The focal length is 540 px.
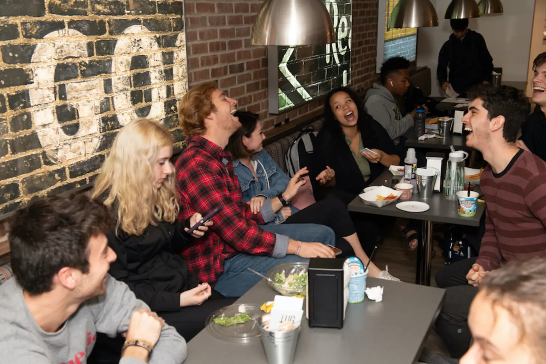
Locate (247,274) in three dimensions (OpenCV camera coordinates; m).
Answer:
(-0.12, 0.45, 2.63)

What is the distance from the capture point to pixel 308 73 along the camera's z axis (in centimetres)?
463

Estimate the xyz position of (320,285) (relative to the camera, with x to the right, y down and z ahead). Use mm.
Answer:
(149, 324, 1682)

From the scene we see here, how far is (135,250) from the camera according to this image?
85.3 inches

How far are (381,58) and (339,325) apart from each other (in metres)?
5.32

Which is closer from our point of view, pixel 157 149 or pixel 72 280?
pixel 72 280

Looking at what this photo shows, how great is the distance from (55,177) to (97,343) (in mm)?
760

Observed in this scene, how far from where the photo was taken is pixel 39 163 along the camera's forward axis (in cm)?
228

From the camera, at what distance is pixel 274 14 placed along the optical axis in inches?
85.0

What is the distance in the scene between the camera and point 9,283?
1.50 metres

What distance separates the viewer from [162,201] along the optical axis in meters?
2.31

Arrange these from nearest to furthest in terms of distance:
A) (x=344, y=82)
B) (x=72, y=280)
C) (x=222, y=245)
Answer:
(x=72, y=280)
(x=222, y=245)
(x=344, y=82)

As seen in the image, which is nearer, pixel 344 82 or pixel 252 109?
pixel 252 109

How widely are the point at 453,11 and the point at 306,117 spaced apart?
1913 millimetres

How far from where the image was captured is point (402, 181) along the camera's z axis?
3223 mm

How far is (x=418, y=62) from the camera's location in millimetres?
8742

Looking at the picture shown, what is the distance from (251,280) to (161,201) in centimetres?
61

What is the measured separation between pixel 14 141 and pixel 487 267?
83.3 inches

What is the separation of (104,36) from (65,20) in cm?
24

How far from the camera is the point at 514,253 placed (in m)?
2.45

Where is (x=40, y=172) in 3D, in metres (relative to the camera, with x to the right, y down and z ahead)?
(-0.99, -0.04, 2.29)

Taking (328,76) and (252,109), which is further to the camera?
(328,76)

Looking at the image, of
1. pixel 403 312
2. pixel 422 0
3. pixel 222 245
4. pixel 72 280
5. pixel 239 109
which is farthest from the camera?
pixel 422 0
